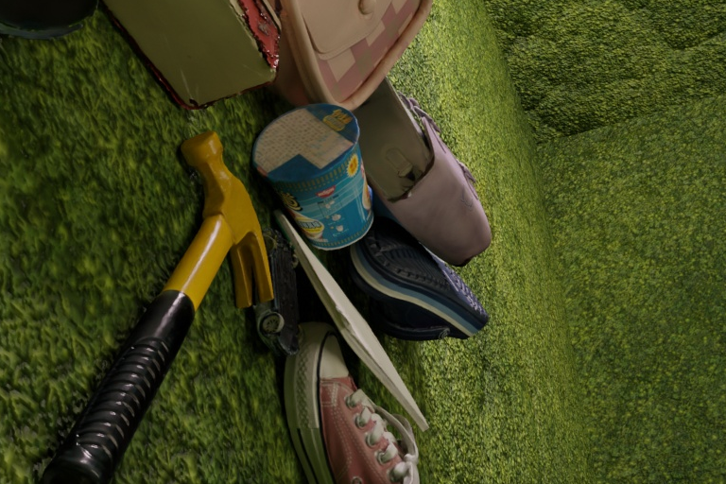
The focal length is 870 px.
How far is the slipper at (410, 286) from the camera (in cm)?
95.0
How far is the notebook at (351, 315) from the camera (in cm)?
79.0
